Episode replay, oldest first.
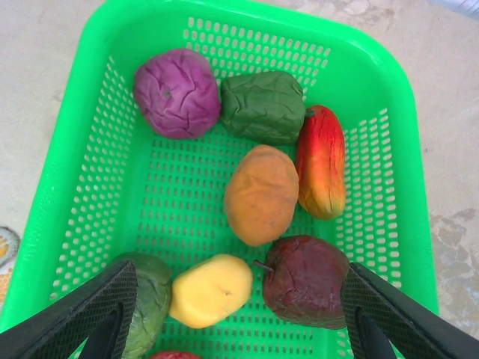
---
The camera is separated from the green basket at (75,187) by 187 mm.
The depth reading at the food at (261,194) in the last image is 231 mm.
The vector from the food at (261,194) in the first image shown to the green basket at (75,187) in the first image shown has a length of 130 mm.
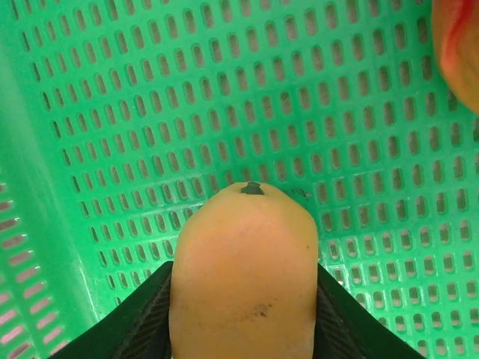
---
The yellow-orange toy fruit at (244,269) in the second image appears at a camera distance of 78 mm.
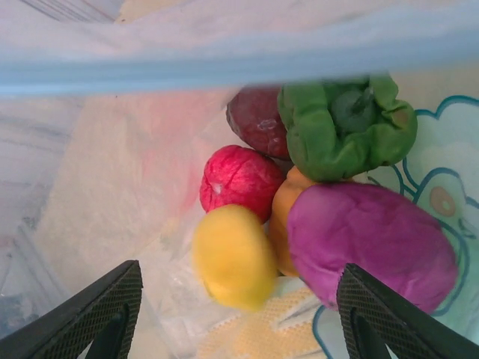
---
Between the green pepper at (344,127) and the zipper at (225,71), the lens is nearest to the green pepper.
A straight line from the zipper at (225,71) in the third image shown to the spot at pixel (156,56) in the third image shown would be 113 mm long.
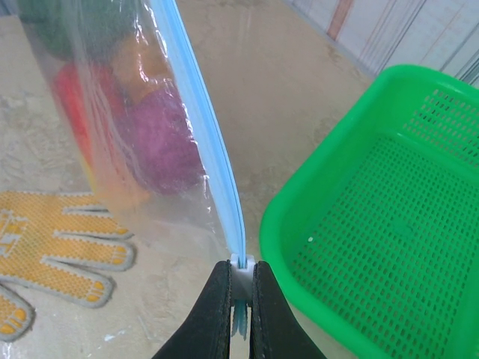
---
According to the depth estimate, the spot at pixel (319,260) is 329 mm from the camera.
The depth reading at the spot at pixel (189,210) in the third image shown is 331 mm.
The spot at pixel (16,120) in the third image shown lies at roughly 478 mm from the camera.
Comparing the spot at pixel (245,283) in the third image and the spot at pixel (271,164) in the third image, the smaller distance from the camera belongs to the spot at pixel (245,283) in the third image.
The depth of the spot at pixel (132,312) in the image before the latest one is 89 mm.
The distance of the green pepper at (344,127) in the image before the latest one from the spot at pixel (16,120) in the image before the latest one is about 539 mm.
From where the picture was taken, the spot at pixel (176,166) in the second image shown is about 119 mm away.
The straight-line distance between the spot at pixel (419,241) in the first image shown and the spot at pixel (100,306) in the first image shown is 218 mm.
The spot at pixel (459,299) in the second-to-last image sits 191 mm from the camera.
